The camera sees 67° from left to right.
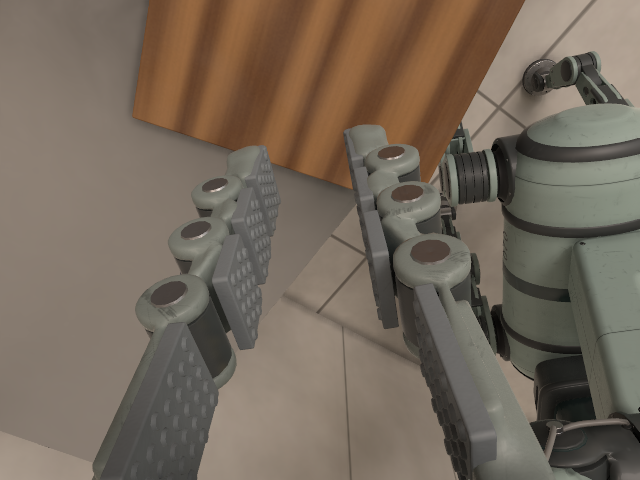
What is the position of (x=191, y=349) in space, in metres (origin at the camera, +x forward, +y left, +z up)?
(0.093, 0.025, -0.021)

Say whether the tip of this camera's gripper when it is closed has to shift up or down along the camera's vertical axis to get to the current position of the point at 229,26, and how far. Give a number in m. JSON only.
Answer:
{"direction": "up", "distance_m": 0.146}

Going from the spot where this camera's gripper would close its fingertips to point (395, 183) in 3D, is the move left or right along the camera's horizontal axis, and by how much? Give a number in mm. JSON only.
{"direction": "right", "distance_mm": 22}

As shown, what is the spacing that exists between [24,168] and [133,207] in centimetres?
10.1

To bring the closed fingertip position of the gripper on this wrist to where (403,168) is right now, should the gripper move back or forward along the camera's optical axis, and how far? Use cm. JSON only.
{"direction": "back", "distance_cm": 2.1}

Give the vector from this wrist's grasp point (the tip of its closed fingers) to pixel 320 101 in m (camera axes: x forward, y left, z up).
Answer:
(0.241, -0.003, 0.098)

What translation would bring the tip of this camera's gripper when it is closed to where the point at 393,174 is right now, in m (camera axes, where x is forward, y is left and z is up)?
(-0.022, -0.023, 0.003)

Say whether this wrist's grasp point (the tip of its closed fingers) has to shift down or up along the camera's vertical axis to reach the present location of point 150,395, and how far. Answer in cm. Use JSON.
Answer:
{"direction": "down", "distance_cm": 4.0}

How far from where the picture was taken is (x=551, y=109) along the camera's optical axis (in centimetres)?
132.2

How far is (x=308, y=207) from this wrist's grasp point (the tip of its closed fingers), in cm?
31.8

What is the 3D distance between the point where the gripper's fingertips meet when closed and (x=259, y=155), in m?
0.021

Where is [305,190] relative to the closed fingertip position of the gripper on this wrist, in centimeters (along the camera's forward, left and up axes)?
(30.7, 1.1, 3.3)

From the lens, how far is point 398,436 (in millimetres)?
1496

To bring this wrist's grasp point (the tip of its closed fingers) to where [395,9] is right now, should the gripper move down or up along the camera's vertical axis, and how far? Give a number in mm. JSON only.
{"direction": "up", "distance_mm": 156}

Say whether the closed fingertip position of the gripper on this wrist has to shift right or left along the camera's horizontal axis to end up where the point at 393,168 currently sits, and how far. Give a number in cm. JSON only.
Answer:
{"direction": "right", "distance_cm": 2.3}

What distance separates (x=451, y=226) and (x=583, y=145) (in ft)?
2.239

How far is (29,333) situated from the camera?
0.556 meters

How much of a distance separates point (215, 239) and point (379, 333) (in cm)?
171.4

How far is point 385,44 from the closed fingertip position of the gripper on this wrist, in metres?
0.262

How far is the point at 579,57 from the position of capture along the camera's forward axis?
1.051m
